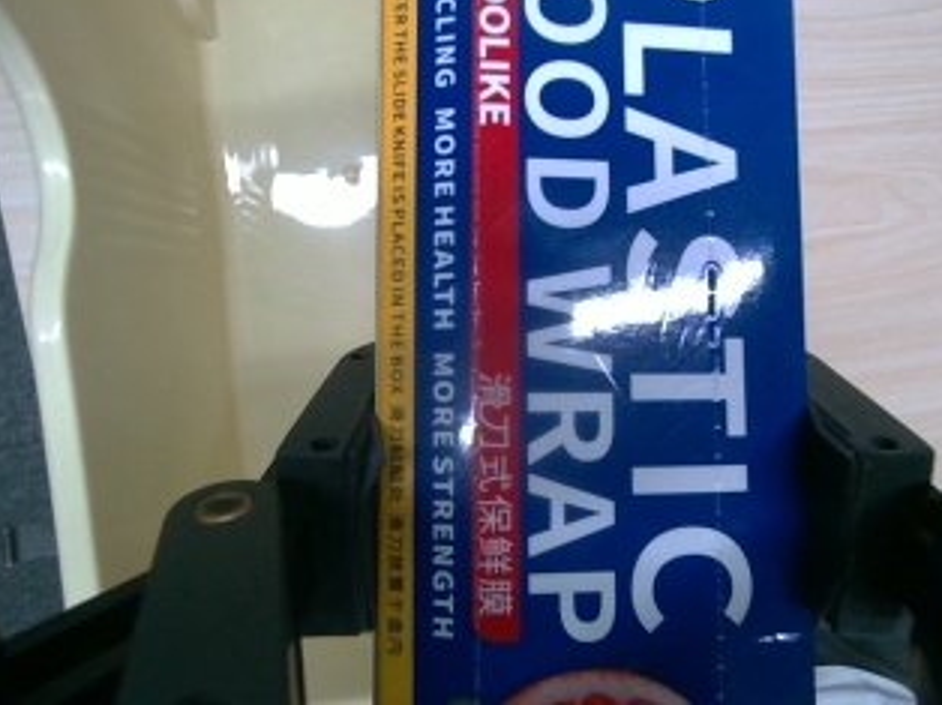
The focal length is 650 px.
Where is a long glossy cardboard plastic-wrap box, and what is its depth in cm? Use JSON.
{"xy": [592, 391], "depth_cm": 8.1}
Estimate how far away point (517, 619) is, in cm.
7.8
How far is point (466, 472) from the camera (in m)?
0.08
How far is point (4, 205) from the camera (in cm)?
32.3
